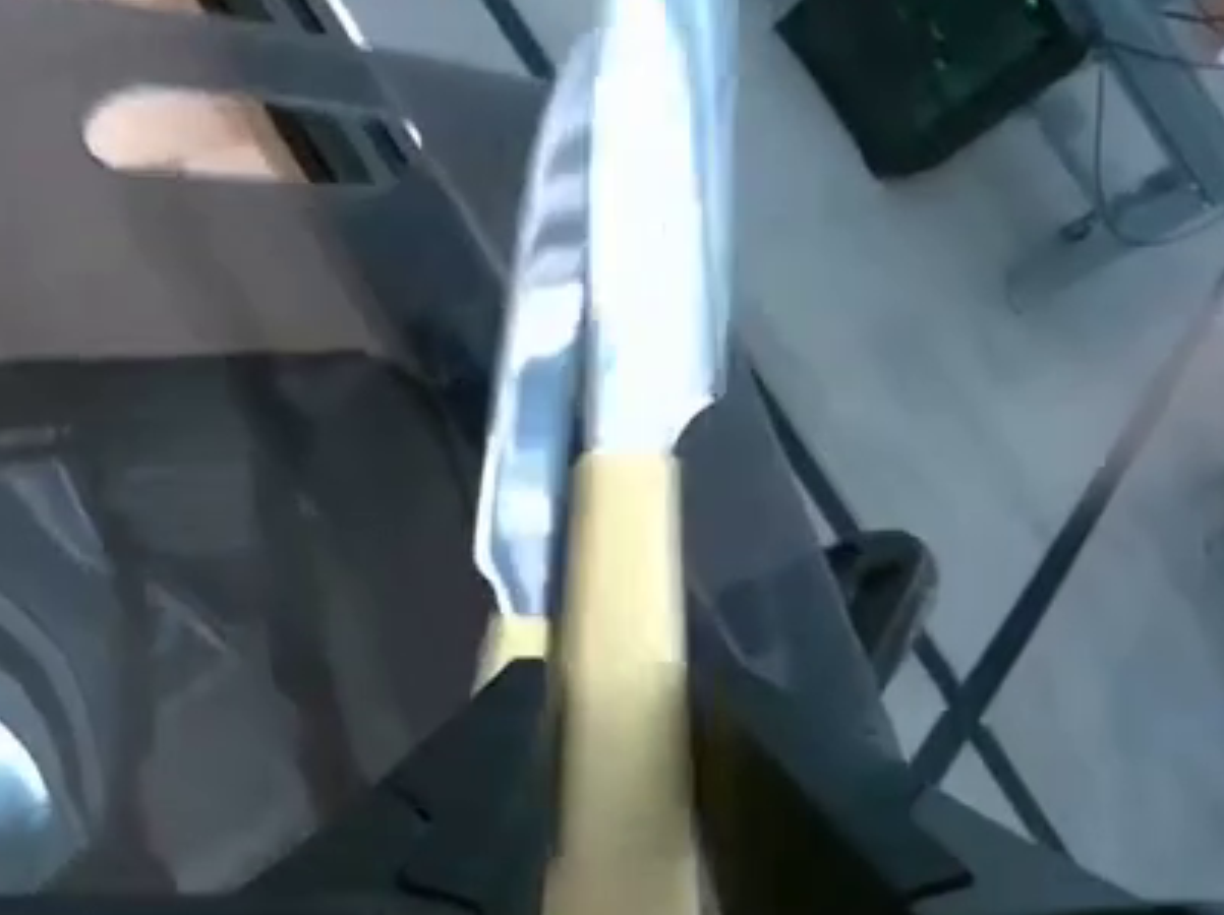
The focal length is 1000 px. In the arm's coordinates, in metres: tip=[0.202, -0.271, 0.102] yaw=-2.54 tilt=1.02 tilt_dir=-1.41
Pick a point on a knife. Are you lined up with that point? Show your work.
Knife: at (612, 437)
Where the gripper would land, going straight down: (275, 856)
Gap right in the picture ≈ -0.014 m (measured parallel to the ground, though from here the point appears right of the landing spot)
Gap up in the picture ≈ 0.022 m
Picture right, in the arm's axes = (cos(yaw), sin(yaw)) = (cos(-2.54), sin(-2.54)) = (-0.824, -0.566)
Picture up, in the arm's axes = (-sin(yaw), cos(yaw)) = (0.566, -0.824)
Move = gap right × picture right + gap up × picture up = -0.014 × (-0.824, -0.566) + 0.022 × (0.566, -0.824) = (0.024, -0.010) m
Target = tip + move = (0.202, -0.271) + (0.024, -0.010) = (0.226, -0.281) m
Length of the move = √(0.024² + (-0.010)²) = 0.026 m
Lined up (within 0.02 m)? 0.026 ≥ 0.02, so no
